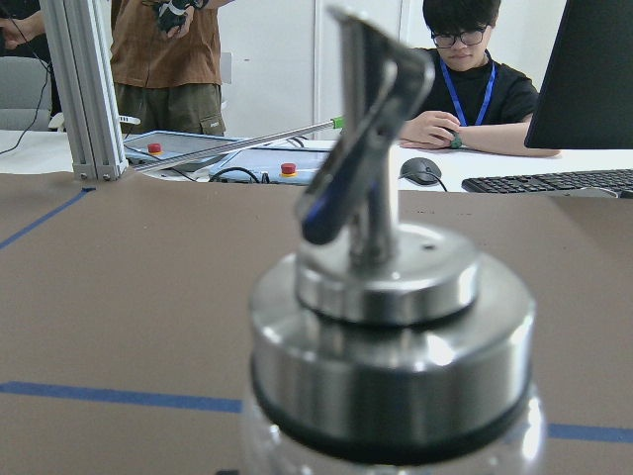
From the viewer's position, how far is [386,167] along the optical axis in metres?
0.154

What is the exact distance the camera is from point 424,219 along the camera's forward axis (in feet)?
1.764

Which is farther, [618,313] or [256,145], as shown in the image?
[256,145]

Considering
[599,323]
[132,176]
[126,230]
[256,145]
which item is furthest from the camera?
[256,145]

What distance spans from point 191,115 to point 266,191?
39.80 inches

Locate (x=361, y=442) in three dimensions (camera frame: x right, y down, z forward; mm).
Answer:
(15, 69, 153)

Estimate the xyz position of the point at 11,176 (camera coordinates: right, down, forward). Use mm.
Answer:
(-443, -86, 659)

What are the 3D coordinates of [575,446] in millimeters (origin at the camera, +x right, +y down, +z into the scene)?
(142, 117, 252)

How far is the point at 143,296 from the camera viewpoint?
0.382 metres

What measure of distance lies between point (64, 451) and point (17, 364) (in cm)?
9.4

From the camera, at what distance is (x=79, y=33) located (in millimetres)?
548

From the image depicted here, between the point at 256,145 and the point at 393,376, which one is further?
the point at 256,145

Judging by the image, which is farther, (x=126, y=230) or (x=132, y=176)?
(x=132, y=176)

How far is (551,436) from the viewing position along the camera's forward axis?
258 millimetres

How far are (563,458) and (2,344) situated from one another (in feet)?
1.204

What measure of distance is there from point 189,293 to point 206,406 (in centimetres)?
13.2

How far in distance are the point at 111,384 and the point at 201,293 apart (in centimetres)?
11.2

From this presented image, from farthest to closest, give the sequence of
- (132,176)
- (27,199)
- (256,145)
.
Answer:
1. (256,145)
2. (132,176)
3. (27,199)

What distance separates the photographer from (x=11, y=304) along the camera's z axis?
1.211 feet

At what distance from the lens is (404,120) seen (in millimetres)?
149

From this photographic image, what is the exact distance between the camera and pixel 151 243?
1.549 feet

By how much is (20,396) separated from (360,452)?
0.772ft

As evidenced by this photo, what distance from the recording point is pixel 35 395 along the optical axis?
281 millimetres
